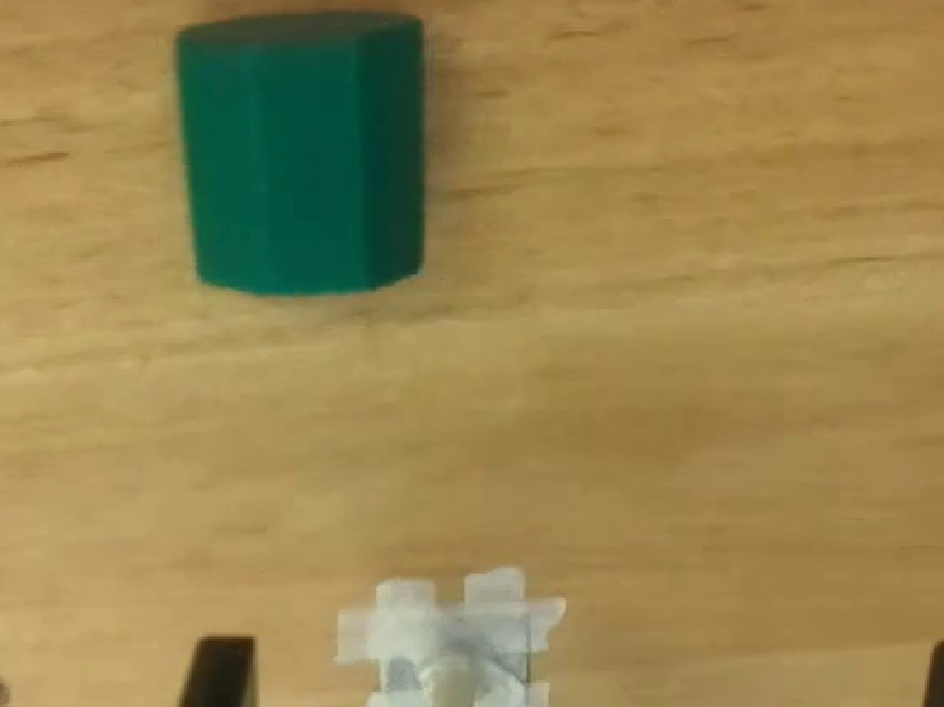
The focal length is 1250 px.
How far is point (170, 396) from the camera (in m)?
0.238
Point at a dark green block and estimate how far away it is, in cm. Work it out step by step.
Pixel: (300, 79)
Edge pixels: (186, 153), (422, 153)
Apparent span = 422 - 186 = 236 px
Physical span ≈ 3.6 cm
Distance = focal length * physical span / apparent span = 1250 * 3.6 / 236 = 19.1 cm
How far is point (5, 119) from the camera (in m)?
0.214
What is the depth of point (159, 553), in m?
0.253
